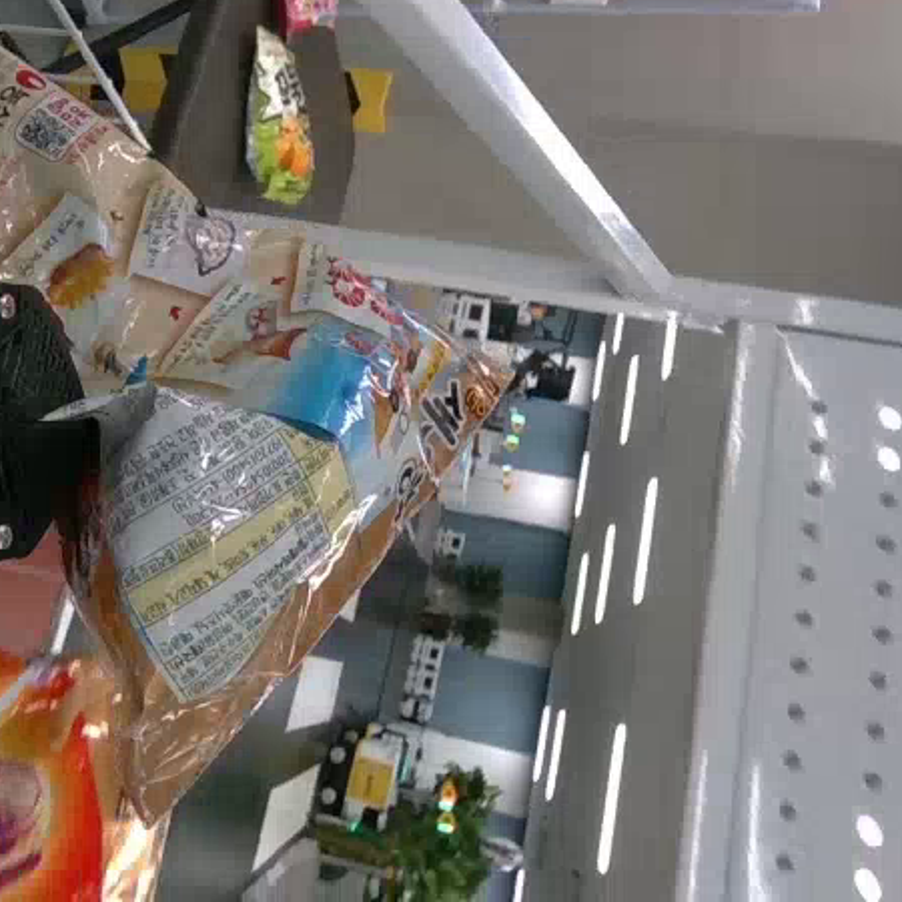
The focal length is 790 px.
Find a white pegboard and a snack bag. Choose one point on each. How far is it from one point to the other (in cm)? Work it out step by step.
White pegboard: pixel (856, 786), depth ≈ 25.9 cm
Snack bag: pixel (279, 131), depth ≈ 110.3 cm
Offset across the image ≈ 58.6 cm
Depth offset = 110.3 − 25.9 = 84.4 cm
Distance = √(offset across the image² + depth offset²) = √(58.6² + 84.4²) = 102.7 cm
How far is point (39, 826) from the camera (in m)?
0.263
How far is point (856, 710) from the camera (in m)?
0.265
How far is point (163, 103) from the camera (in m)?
0.948
